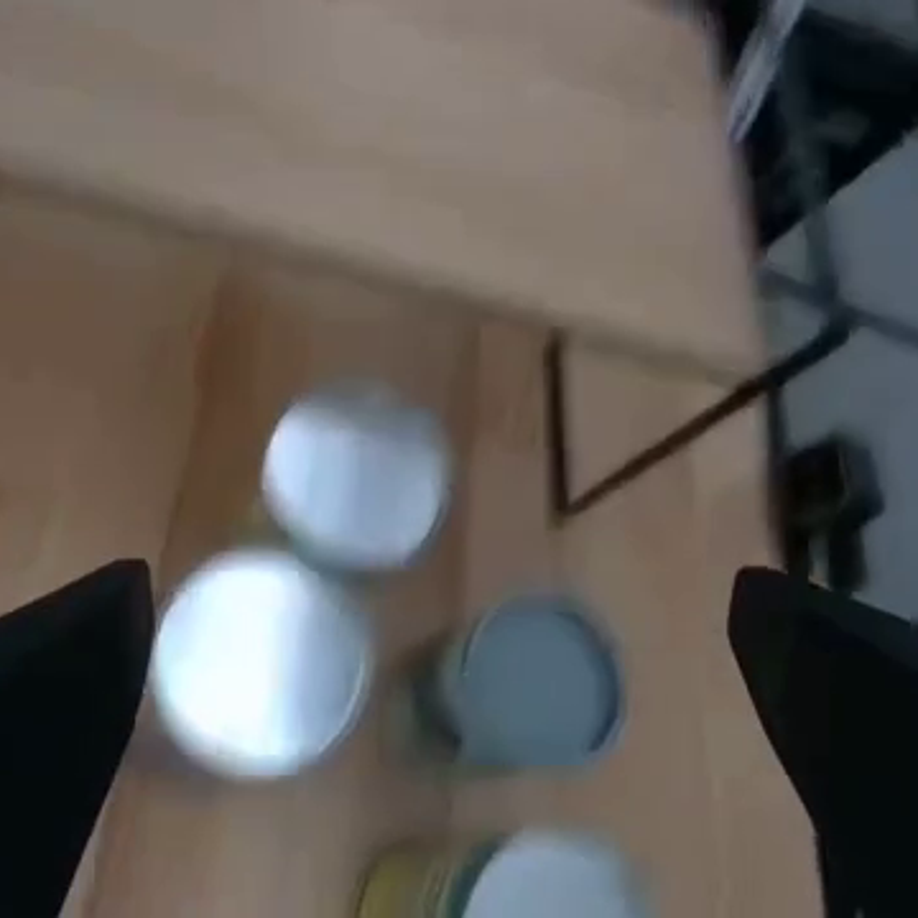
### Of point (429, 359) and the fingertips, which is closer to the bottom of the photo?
The fingertips

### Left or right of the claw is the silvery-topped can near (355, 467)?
Left

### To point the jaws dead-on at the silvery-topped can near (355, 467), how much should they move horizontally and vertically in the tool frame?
Left 2.1 centimeters, then down 4.1 centimeters

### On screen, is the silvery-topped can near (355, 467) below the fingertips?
No

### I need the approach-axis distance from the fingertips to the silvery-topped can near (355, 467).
About 16.9 centimeters

